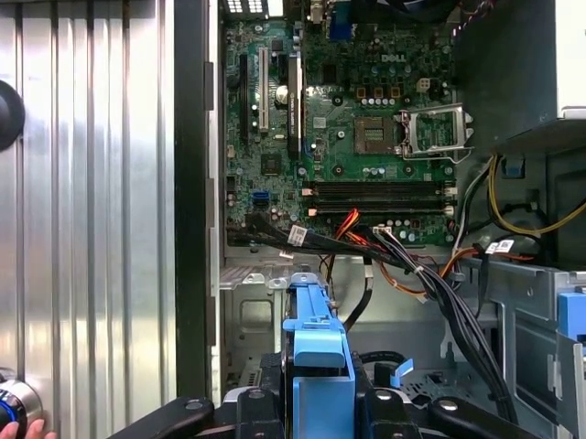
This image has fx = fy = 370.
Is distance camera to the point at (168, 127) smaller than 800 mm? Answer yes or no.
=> yes
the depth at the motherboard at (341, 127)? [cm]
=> 38.7 cm
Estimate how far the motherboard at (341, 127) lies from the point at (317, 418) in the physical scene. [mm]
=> 320 mm
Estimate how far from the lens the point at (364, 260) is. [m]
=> 0.341 m
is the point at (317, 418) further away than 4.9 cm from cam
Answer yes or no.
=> yes
